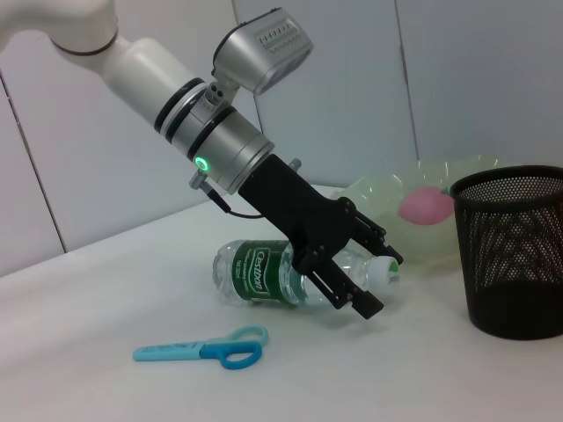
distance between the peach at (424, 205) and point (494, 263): 176 millimetres.
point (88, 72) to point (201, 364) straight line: 598 millimetres.
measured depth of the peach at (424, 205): 539 millimetres.
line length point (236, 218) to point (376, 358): 485 millimetres.
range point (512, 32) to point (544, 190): 231 millimetres.
